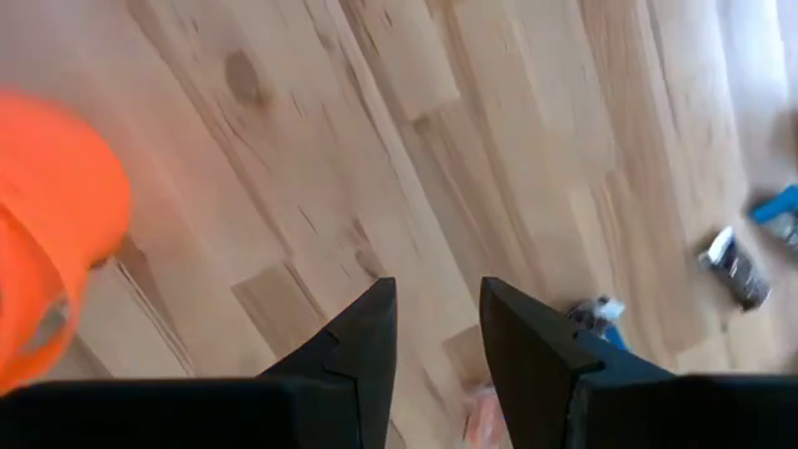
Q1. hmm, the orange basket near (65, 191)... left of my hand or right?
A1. left

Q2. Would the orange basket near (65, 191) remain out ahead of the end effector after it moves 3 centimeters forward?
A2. yes

